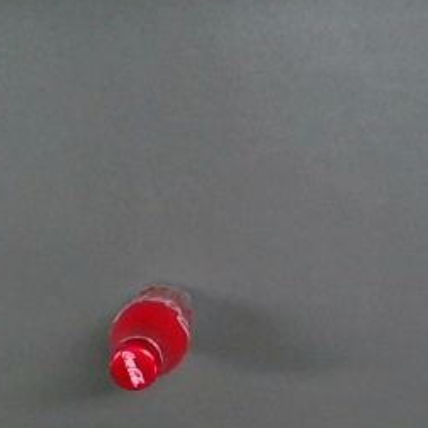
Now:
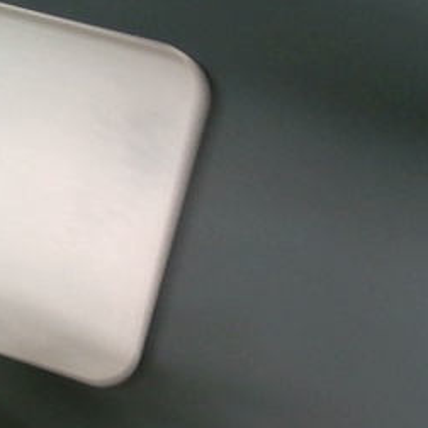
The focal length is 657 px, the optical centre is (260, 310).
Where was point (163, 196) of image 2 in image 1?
out of view
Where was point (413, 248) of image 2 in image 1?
[129, 3]
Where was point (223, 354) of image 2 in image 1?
[2, 174]
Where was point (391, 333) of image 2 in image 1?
[143, 90]
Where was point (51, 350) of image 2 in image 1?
out of view
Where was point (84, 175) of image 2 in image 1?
out of view
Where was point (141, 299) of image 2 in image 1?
out of view
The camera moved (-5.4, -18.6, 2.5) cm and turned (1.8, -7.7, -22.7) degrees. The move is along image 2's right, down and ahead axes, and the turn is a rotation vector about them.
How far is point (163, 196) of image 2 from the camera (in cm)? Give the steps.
In image 1: out of view, so can't triangulate
Depth ≈ 51.6 cm
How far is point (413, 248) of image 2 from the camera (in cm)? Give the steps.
In image 1: (129, 3)
Lens distortion: small
Without the rotation = (129, 3) rotated by (-1.8, 7.7, 22.7) degrees = (339, 20)
Shift in y = 20 - 248 = -228 px
Pixels from centre = 20 - 310 = -290 px
Depth = (focal length * move down - pixels from centre * move ahead) / shift = (657 * (-18.6) - (-290) * 2.5) / (-228) = (-12220.2 - (-725)) / (-228) = -11495.2 / (-228) = 50.4 cm
